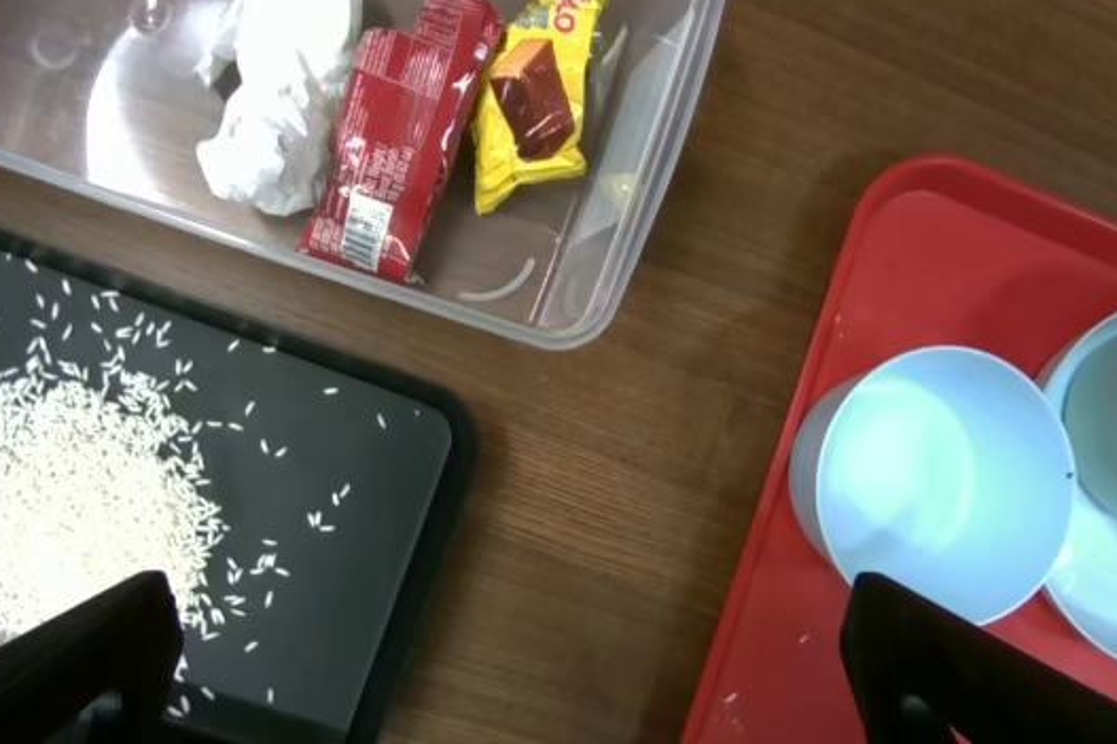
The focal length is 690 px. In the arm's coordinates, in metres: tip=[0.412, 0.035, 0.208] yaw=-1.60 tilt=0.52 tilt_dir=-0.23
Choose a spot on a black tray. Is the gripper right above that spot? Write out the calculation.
Black tray: pixel (348, 609)
Spot straight below the gripper: (460, 466)
Error right in the picture ≈ -0.047 m
Error up in the picture ≈ -0.062 m
Picture right, in the arm's axes = (cos(yaw), sin(yaw)) = (cos(-1.60), sin(-1.60)) = (-0.029, -1.000)
Picture up, in the arm's axes = (-sin(yaw), cos(yaw)) = (1.000, -0.029)
Move = error right * picture right + error up * picture up = -0.047 * (-0.029, -1.000) + (-0.062) * (1.000, -0.029) = (-0.061, 0.049) m
Goal = tip + move = (0.412, 0.035) + (-0.061, 0.049) = (0.351, 0.084) m
Distance to move = sqrt((-0.061)^2 + 0.049^2) = 0.078 m
Lined up (within 0.02 m)? 0.078 >= 0.02, so no
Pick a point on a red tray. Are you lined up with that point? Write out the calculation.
Red tray: pixel (984, 266)
Spot straight below the gripper: (460, 466)
Error right in the picture ≈ 0.261 m
Error up in the picture ≈ 0.098 m
Picture right, in the arm's axes = (cos(yaw), sin(yaw)) = (cos(-1.60), sin(-1.60)) = (-0.029, -1.000)
Picture up, in the arm's axes = (-sin(yaw), cos(yaw)) = (1.000, -0.029)
Move = error right * picture right + error up * picture up = 0.261 * (-0.029, -1.000) + 0.098 * (1.000, -0.029) = (0.090, -0.264) m
Goal = tip + move = (0.412, 0.035) + (0.090, -0.264) = (0.502, -0.229) m
Distance to move = sqrt(0.090^2 + (-0.264)^2) = 0.279 m
Lined up (within 0.02 m)? 0.279 >= 0.02, so no
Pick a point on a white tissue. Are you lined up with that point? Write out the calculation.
White tissue: pixel (287, 32)
Spot straight below the gripper: (460, 466)
Error right in the picture ≈ -0.069 m
Error up in the picture ≈ 0.168 m
Picture right, in the arm's axes = (cos(yaw), sin(yaw)) = (cos(-1.60), sin(-1.60)) = (-0.029, -1.000)
Picture up, in the arm's axes = (-sin(yaw), cos(yaw)) = (1.000, -0.029)
Move = error right * picture right + error up * picture up = -0.069 * (-0.029, -1.000) + 0.168 * (1.000, -0.029) = (0.170, 0.064) m
Goal = tip + move = (0.412, 0.035) + (0.170, 0.064) = (0.582, 0.099) m
Distance to move = sqrt(0.170^2 + 0.064^2) = 0.182 m
Lined up (within 0.02 m)? 0.182 >= 0.02, so no
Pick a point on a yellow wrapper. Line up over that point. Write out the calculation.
Yellow wrapper: pixel (530, 104)
Spot straight below the gripper: (460, 466)
Error right in the picture ≈ 0.026 m
Error up in the picture ≈ 0.147 m
Picture right, in the arm's axes = (cos(yaw), sin(yaw)) = (cos(-1.60), sin(-1.60)) = (-0.029, -1.000)
Picture up, in the arm's axes = (-sin(yaw), cos(yaw)) = (1.000, -0.029)
Move = error right * picture right + error up * picture up = 0.026 * (-0.029, -1.000) + 0.147 * (1.000, -0.029) = (0.146, -0.030) m
Goal = tip + move = (0.412, 0.035) + (0.146, -0.030) = (0.558, 0.005) m
Distance to move = sqrt(0.146^2 + (-0.030)^2) = 0.149 m
Lined up to begin with (within 0.02 m)? 0.149 >= 0.02, so no
